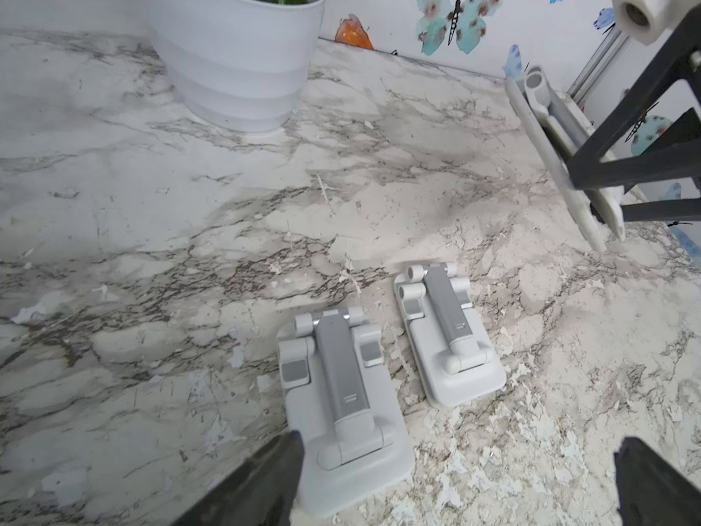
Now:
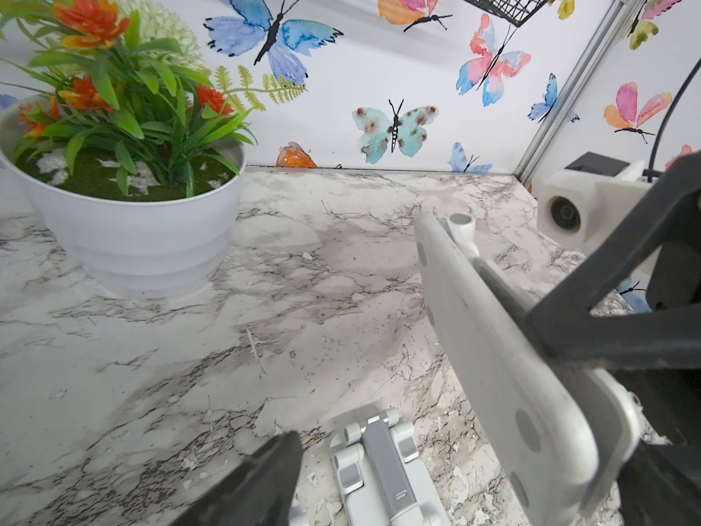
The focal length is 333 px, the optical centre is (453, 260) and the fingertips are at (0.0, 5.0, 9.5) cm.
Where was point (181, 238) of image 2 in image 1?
[267, 56]
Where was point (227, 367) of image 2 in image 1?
[302, 202]
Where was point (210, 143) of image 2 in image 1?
out of view
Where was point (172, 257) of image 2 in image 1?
[256, 78]
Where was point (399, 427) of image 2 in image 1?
[456, 279]
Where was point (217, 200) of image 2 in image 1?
[300, 20]
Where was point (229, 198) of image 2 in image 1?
[309, 24]
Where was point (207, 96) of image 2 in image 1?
out of view
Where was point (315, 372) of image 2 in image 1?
[378, 223]
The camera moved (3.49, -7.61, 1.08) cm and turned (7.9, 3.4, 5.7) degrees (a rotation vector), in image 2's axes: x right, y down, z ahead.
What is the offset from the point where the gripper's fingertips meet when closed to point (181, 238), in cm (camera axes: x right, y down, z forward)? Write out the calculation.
Match in image 1: (267, 56)
Lens distortion: small, but non-square pixels can throw off triangulation
Estimated depth ≈ 24.0 cm
Right of the camera = (x - centre x) * depth / focal length = (181 - 453) * 24.0 / 333 = -19.6 cm
Down from the camera = (y - centre y) * depth / focal length = (238 - 260) * 24.0 / 333 = -1.6 cm
Offset = (right, down, depth) - fingertips = (-19.6, -1.6, 24.0) - (0.0, 5.0, 9.5) = (-19.6, -6.6, 14.5) cm
If I closed now, would that point be between the fingertips? no
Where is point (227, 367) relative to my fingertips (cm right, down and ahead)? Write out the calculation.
Match in image 1: (302, 202)
Lens distortion: small, but non-square pixels can throw off triangulation
Estimated depth ≈ 27.3 cm
Right of the camera ≈ -18.6 cm
Down from the camera ≈ 8.2 cm
Offset = (right, down, depth) - fingertips = (-18.6, 8.2, 27.3) - (0.0, 5.0, 9.5) = (-18.6, 3.2, 17.8) cm
If I closed now, would that point be between the fingertips? no
